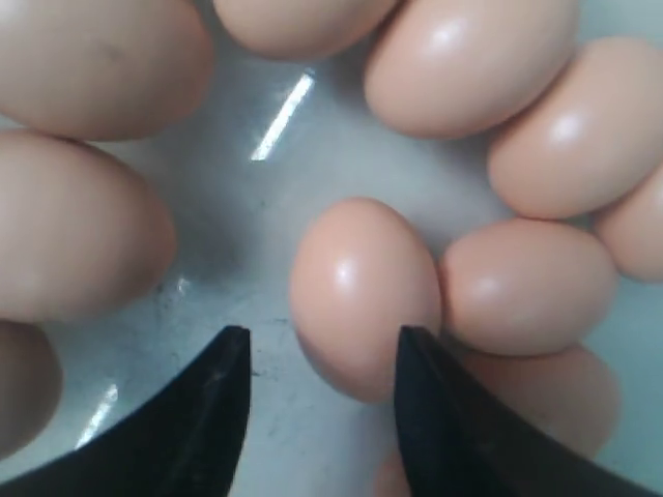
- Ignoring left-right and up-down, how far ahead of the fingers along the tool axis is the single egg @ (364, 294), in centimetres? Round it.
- 1cm
